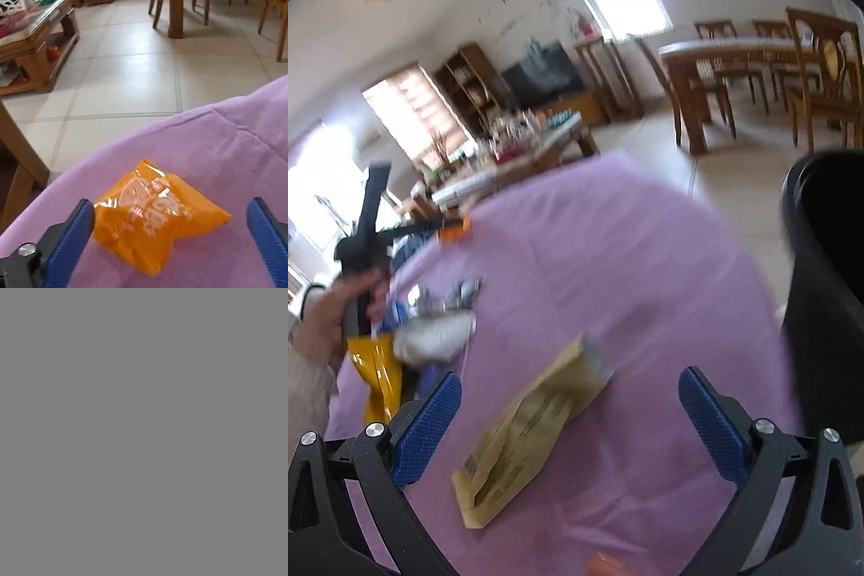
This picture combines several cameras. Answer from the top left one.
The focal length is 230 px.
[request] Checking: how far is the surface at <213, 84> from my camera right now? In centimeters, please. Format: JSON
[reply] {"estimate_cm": 131.7}
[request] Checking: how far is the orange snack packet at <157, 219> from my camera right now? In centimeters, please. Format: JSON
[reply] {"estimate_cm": 12.9}
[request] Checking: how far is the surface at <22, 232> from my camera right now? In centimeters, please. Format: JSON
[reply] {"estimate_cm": 15.3}
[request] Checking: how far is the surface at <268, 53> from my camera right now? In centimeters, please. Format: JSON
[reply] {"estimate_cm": 149.6}
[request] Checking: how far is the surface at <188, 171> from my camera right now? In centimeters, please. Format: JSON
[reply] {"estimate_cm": 17.2}
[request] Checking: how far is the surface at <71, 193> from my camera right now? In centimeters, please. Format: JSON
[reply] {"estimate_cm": 16.9}
